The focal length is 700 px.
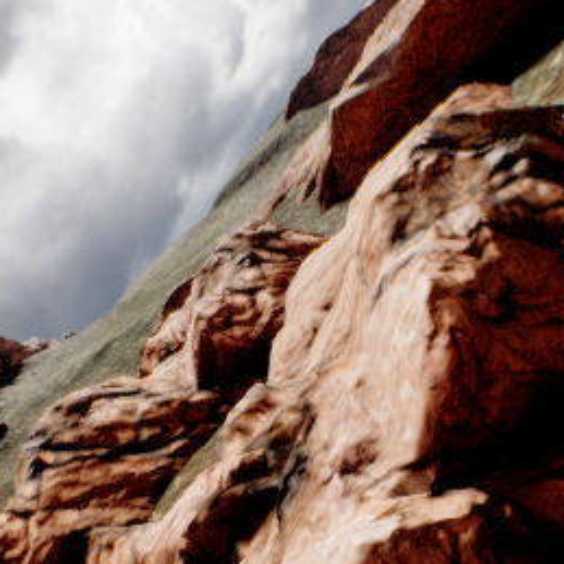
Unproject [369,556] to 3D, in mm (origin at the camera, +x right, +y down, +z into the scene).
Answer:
(2056, 6475, 15456)

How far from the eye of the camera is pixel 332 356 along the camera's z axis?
1004 inches

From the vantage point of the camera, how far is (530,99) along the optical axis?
1687 inches

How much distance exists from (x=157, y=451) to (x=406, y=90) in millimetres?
32817

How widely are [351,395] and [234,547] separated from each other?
6736 mm

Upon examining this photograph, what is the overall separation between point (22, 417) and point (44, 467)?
145ft

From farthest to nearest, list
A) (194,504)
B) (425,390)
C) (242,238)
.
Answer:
(242,238)
(194,504)
(425,390)

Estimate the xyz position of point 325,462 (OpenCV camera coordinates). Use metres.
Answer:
(1.38, 5.84, 21.58)

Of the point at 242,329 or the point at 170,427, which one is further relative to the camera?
the point at 242,329

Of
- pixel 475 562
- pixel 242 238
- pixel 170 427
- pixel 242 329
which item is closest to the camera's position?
pixel 475 562

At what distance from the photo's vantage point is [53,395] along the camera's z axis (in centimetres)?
7737

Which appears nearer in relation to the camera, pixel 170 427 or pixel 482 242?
pixel 482 242

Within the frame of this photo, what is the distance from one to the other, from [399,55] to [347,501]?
136 feet

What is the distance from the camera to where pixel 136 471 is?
117 feet

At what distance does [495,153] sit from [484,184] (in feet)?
3.65

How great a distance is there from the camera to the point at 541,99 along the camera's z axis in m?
41.2

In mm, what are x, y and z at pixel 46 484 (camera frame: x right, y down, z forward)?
(-12836, 11051, 36119)

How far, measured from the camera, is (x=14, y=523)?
35695mm

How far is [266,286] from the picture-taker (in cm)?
4276

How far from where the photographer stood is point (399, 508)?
53.6 ft

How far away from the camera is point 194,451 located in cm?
3623

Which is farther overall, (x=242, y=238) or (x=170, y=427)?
(x=242, y=238)

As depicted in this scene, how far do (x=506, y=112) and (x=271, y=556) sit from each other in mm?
17049
